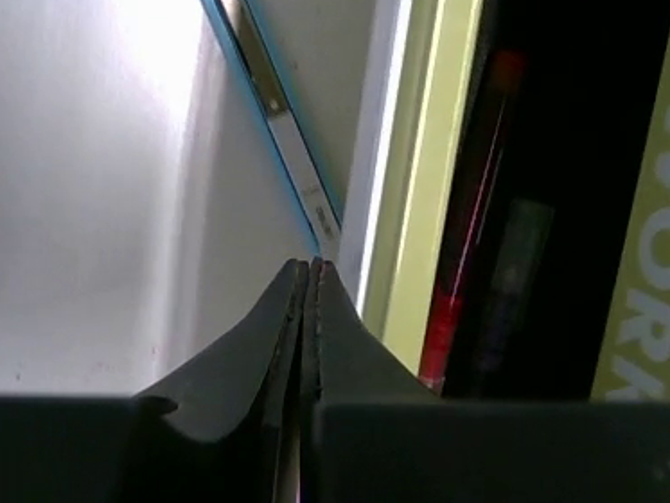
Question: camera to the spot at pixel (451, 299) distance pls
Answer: Approx. 22.4 cm

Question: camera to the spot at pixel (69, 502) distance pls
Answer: Approx. 3.2 cm

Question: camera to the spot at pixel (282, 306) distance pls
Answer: Approx. 11.5 cm

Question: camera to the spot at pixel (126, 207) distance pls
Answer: Approx. 27.4 cm

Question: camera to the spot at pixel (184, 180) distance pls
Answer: Approx. 27.6 cm

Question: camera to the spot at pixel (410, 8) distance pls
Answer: Approx. 14.3 cm

